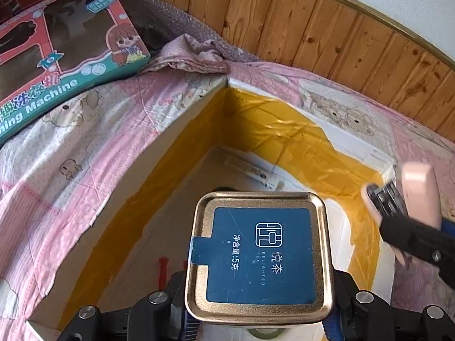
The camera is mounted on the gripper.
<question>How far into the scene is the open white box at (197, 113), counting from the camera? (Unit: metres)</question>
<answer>0.236 m</answer>
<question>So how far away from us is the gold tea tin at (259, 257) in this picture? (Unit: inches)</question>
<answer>3.3 in</answer>
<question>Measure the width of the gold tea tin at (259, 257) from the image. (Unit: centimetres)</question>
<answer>5.0 cm</answer>
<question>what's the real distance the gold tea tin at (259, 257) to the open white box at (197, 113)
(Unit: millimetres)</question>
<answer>192 mm</answer>
